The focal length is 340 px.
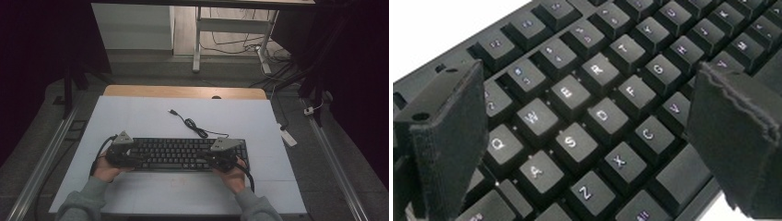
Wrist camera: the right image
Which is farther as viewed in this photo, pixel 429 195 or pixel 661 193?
pixel 661 193

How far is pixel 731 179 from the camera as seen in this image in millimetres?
90

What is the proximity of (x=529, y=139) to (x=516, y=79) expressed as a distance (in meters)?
0.03

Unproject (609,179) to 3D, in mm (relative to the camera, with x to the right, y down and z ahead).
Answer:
(9, 28, 137)

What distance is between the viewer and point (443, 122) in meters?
0.08

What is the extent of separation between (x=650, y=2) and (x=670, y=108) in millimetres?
62

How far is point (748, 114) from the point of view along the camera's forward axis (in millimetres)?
83

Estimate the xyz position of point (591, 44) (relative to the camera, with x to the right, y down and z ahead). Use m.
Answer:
(0.002, -0.031, 0.162)

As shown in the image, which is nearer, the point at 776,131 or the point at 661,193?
the point at 776,131

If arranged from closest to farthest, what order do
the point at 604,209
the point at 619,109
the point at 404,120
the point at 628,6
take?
the point at 404,120
the point at 604,209
the point at 619,109
the point at 628,6

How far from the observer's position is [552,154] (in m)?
0.14

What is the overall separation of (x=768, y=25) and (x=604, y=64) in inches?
3.82

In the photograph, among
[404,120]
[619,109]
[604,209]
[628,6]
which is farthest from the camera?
[628,6]

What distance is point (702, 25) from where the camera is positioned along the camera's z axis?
7.04 inches

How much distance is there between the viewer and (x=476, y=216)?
0.390 feet

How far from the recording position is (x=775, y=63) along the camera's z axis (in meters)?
0.18

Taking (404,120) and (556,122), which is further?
(556,122)

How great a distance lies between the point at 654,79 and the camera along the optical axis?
160 mm

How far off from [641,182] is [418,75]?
0.11 meters

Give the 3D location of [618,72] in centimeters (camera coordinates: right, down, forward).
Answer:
(1.4, -1.7, 15.7)

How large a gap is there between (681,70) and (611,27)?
0.133 ft

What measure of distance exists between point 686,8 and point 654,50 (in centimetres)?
3.7

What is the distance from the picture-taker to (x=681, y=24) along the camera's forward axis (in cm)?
17.7
